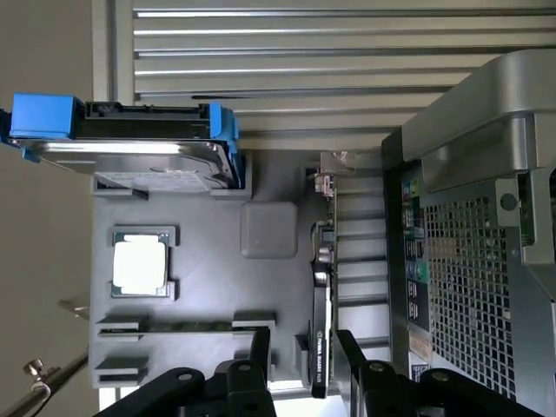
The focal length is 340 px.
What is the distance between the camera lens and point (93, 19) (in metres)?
0.319

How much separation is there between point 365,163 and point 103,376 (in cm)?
29.0

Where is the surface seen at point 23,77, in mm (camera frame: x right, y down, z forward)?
(-853, -452, 1134)

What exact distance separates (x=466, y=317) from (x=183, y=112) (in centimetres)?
21.0

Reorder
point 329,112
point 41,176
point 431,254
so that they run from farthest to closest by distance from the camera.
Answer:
point 41,176
point 329,112
point 431,254

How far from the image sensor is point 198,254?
0.304 m

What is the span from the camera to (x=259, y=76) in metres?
0.327

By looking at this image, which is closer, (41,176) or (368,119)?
(368,119)

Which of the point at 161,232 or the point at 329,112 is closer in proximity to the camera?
the point at 161,232

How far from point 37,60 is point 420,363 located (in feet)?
4.634

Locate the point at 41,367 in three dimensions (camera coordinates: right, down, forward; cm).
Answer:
(-32.5, 21.3, 46.5)

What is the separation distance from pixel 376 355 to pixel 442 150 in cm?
19.1

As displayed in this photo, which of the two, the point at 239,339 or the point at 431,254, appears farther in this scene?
the point at 239,339

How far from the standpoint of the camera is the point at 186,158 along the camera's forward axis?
6.87 inches

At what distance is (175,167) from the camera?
0.193 metres

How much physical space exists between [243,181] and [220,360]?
15.8cm

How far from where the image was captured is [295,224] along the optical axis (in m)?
0.172

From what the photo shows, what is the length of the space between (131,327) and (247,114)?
0.213 metres

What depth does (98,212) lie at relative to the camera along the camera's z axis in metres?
0.299

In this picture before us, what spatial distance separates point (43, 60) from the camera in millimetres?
1140

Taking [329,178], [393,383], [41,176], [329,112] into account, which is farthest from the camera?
[41,176]

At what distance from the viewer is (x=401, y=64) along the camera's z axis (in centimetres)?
33.6

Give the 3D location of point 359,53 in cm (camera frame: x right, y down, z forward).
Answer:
(8.1, -15.7, 33.5)
